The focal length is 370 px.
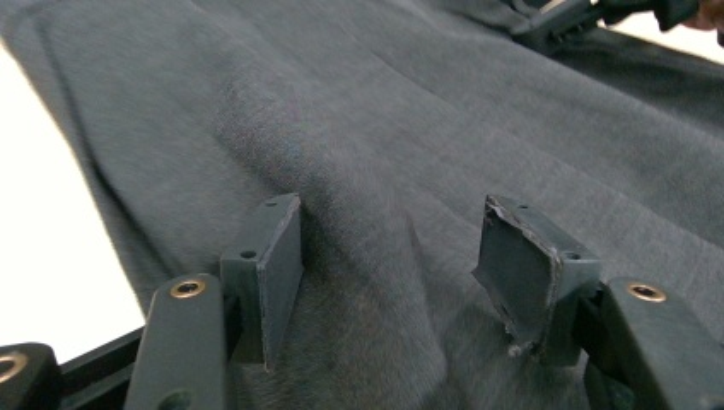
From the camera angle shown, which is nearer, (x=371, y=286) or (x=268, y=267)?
(x=268, y=267)

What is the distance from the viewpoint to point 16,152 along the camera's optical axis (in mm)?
149

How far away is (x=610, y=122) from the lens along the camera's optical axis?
184mm

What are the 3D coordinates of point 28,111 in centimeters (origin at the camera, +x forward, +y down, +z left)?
(16.0, -4.1, 14.5)

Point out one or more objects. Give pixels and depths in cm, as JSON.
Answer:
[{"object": "cloth", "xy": [376, 128], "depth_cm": 17.4}]

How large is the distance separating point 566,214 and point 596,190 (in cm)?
2.3

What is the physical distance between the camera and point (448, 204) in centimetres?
15.2

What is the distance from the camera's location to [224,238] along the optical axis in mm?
122

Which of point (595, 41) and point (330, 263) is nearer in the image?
point (330, 263)

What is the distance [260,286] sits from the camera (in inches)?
2.79

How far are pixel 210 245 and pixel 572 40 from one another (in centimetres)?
24.4

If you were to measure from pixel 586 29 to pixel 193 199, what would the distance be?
0.251 m

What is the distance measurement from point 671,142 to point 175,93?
23.4cm

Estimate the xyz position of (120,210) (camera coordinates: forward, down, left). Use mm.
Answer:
(127, 2, 83)

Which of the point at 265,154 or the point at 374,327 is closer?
the point at 374,327

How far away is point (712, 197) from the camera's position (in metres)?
0.161

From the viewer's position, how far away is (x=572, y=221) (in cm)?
15.4

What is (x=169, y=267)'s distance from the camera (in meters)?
0.113
